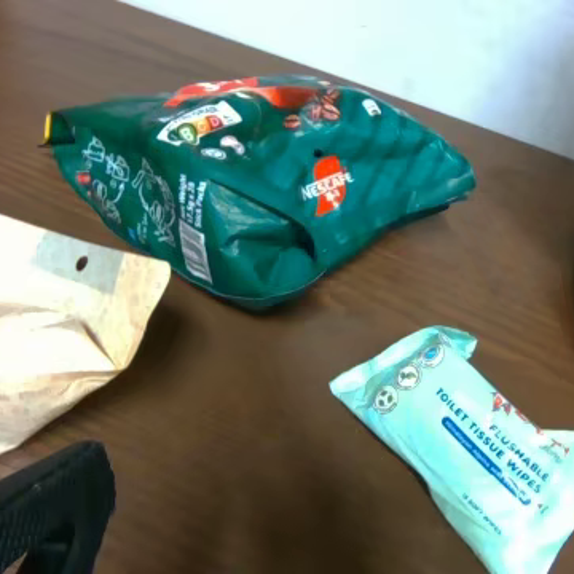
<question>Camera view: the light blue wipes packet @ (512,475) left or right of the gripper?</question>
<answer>right</answer>
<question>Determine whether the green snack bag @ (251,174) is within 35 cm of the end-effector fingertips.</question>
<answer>yes</answer>
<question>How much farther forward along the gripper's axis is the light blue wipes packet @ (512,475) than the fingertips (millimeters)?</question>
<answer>92 mm</answer>
